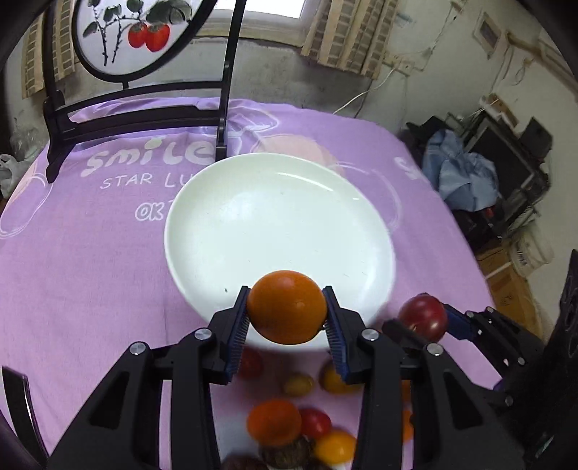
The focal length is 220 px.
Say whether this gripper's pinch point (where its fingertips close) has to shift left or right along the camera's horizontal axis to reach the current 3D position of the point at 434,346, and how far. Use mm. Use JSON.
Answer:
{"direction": "right", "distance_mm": 56}

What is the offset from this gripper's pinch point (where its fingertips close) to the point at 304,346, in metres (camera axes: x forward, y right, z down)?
(0.032, 0.015, 0.052)

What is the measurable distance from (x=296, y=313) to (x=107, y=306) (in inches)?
7.82

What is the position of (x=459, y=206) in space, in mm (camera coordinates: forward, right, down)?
(734, 745, -134)

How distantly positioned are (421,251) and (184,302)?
32.4 centimetres

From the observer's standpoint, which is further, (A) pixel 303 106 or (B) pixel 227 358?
(A) pixel 303 106

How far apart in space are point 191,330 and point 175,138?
30.8cm

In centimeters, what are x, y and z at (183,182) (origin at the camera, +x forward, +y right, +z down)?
(27.0, -13.8, -7.5)

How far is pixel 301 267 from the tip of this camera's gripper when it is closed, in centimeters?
11.0

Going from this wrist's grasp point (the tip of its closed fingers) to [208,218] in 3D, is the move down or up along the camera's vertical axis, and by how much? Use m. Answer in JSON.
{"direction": "up", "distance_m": 0.057}

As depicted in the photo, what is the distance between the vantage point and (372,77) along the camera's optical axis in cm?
68.1

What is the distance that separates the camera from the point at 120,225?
0.21 m

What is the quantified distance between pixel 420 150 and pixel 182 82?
1.11m

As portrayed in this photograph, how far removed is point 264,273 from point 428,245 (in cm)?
26.5

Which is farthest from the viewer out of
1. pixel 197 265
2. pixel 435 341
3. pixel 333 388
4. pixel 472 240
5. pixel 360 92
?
pixel 360 92

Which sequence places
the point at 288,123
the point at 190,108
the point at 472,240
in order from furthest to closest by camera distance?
the point at 472,240 → the point at 288,123 → the point at 190,108

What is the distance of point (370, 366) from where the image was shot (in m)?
0.06

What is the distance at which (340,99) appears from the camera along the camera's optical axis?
91.0 cm

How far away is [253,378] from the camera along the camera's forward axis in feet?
0.51

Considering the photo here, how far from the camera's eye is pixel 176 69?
0.64 m

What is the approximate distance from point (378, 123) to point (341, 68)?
0.52m

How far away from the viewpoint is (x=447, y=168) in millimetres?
766

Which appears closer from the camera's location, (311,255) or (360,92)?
(311,255)

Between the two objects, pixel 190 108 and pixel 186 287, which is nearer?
pixel 186 287

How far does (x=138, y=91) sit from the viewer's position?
23.2cm

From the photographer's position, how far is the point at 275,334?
0.321 feet

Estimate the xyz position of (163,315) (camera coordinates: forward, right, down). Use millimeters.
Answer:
(177, -114, 72)
